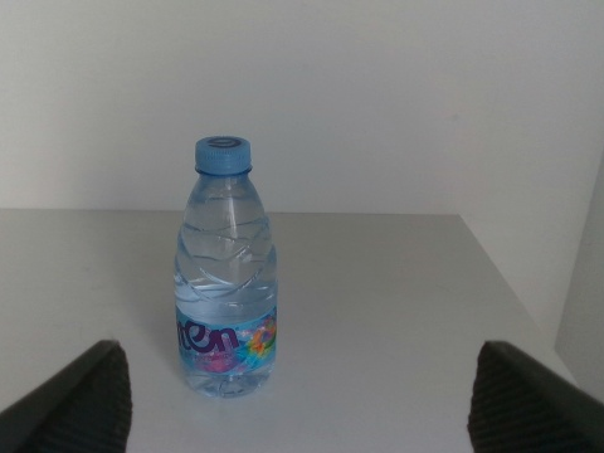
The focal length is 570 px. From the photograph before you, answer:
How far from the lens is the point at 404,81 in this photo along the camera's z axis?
23.71 inches

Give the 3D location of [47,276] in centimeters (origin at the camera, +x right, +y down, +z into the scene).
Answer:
(-23.1, 4.5, 50.7)

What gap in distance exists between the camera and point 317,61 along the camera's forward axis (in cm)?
58.9

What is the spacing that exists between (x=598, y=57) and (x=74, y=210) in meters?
0.587

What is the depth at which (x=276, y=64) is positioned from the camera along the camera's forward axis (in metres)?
0.589

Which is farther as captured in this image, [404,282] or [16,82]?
[16,82]

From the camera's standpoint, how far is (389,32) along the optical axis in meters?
0.579

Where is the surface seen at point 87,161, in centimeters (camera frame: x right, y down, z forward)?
(-24.0, -7.2, 62.8)

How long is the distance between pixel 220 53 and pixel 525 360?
1.742ft

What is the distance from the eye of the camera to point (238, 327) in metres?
0.342

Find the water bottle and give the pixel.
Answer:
[227, 272]

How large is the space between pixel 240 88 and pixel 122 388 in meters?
0.520

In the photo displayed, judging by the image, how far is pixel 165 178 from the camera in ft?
2.100

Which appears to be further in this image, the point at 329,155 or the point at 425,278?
the point at 329,155

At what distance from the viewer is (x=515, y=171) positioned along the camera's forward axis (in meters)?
0.654

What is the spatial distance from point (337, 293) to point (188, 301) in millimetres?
191

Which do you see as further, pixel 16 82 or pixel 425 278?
pixel 16 82

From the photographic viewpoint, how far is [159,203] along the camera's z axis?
0.654 m
